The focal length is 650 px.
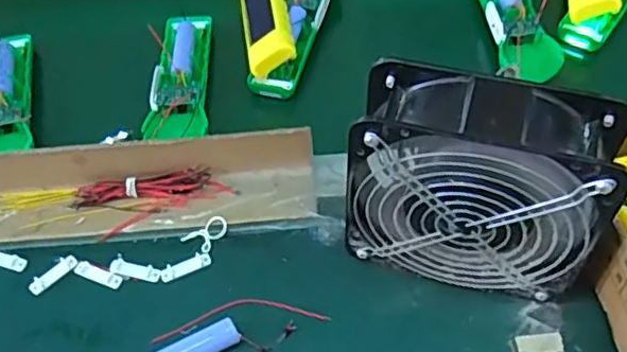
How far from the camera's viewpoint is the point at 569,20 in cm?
61.7

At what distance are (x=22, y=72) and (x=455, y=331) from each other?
1.454 feet

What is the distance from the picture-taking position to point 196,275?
18.50 inches

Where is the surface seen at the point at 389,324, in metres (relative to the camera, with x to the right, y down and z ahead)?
(0.052, 0.104, 0.443)

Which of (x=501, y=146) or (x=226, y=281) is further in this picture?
(x=226, y=281)

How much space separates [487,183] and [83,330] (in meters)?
0.29

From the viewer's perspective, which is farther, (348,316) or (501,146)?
(348,316)

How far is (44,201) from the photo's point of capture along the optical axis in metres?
0.51

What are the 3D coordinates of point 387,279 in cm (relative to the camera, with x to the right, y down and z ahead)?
(5.3, 7.5, 46.4)

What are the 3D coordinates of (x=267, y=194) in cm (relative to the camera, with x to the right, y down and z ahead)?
(-3.6, 1.6, 50.8)

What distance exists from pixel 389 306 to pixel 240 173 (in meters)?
0.16

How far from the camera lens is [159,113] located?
1.797 feet

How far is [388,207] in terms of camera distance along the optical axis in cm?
40.2

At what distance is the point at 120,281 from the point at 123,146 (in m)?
0.10

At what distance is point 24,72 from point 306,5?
26.6 centimetres

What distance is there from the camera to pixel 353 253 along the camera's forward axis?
46.7 centimetres

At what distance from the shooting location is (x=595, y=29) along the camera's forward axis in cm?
62.3

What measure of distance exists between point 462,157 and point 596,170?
6.8 cm

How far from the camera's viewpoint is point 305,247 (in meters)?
0.48

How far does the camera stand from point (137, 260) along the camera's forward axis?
0.48 metres
